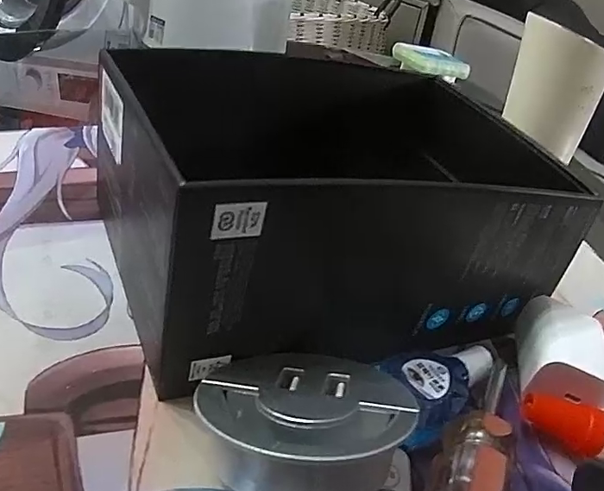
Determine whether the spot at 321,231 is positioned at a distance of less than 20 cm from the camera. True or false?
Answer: true
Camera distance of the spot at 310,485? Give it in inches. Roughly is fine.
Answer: 4 in
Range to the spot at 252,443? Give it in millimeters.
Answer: 112 mm
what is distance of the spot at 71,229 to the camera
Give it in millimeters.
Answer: 210 mm
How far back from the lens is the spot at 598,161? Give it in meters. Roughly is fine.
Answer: 0.94 m
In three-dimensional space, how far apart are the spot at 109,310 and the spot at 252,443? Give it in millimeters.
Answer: 89 mm
